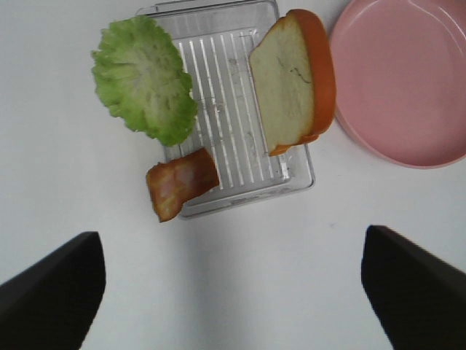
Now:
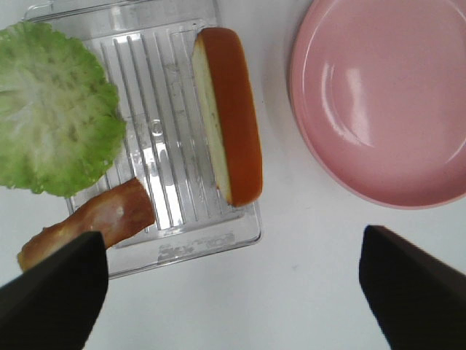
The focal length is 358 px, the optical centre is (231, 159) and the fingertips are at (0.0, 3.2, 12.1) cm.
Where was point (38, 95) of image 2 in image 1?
[148, 69]
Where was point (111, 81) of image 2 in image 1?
[187, 72]
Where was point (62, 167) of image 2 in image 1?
[163, 125]
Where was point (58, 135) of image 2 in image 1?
[159, 102]
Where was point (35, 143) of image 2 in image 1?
[147, 103]
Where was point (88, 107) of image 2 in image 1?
[175, 86]
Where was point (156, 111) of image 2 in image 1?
[220, 96]
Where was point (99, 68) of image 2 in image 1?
[180, 60]
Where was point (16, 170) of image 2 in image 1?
[136, 119]
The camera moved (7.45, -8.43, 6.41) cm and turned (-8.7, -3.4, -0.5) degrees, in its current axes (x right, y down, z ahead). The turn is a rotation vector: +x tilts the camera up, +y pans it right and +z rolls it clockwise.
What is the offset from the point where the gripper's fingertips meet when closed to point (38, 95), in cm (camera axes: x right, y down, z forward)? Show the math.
In image 1: (148, 69)
Lens distortion: small
With the camera's turn undone = (148, 69) rotated by (8.7, 3.4, 0.5) degrees = (168, 9)
Parallax in x = 168 - 38 = 130 px
Pixels from centre = 168 - 231 = -63 px
Depth = (focal length * move right - pixels from centre * move ahead) / parallax = (358 * 7.45 - (-63) * 6.41) / 130 = (2667.1 - (-403.83)) / 130 = 3070.93 / 130 = 23.6 cm
Right of the camera = (x - centre x) * depth / focal length = (38 - 231) * 23.6 / 358 = -12.7 cm
Down from the camera = (y - centre y) * depth / focal length = (95 - 159) * 23.6 / 358 = -4.2 cm
From the fingertips = (right, down, depth) - fingertips = (-12.7, -4.2, 23.6) - (0.0, 3.2, 12.1) = (-12.7, -7.4, 11.5) cm
Between the fingers? no
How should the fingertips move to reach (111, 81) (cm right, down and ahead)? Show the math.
In image 1: (187, 72)
Lens distortion: small
With the camera's turn undone = (187, 72) rotated by (8.7, 3.4, 0.5) degrees = (208, 12)
Parallax in x = 208 - 111 = 97 px
Pixels from centre = 208 - 231 = -23 px
Depth = (focal length * move right - pixels from centre * move ahead) / parallax = (358 * 7.45 - (-23) * 6.41) / 97 = (2667.1 - (-147.43)) / 97 = 2814.53 / 97 = 29.0 cm
Right of the camera = (x - centre x) * depth / focal length = (111 - 231) * 29.0 / 358 = -9.7 cm
Down from the camera = (y - centre y) * depth / focal length = (81 - 159) * 29.0 / 358 = -6.3 cm
From the fingertips = (right, down, depth) - fingertips = (-9.7, -6.3, 29.0) - (0.0, 3.2, 12.1) = (-9.7, -9.5, 16.9) cm
Between the fingers? no
